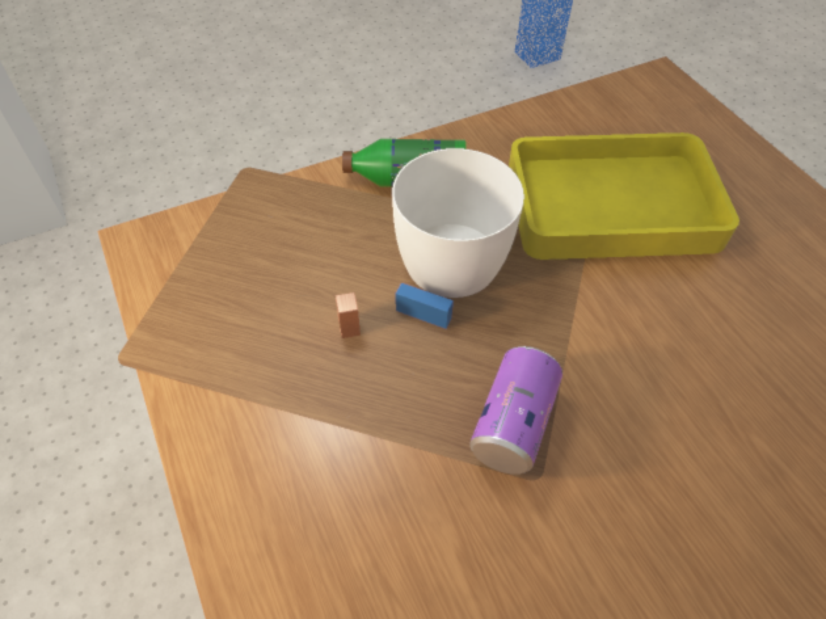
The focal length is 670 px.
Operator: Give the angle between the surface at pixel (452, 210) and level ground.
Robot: 77°
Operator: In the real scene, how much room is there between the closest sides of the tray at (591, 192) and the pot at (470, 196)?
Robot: 2.8 cm
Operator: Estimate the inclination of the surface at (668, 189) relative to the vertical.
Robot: 90°
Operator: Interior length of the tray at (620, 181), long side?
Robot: 25.5 cm
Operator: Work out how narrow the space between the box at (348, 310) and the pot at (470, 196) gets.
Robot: 7.8 cm
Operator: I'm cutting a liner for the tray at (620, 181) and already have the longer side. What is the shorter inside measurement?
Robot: 17.4 cm
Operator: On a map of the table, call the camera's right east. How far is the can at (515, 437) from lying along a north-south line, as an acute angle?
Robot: 22°
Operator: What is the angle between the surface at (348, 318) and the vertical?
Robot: 1°
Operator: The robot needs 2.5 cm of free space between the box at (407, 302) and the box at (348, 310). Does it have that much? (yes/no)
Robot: Yes
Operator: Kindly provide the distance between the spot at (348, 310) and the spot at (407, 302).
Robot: 7.8 cm
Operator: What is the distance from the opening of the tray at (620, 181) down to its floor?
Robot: 3.6 cm
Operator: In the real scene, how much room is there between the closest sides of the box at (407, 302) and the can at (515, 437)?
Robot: 8.5 cm
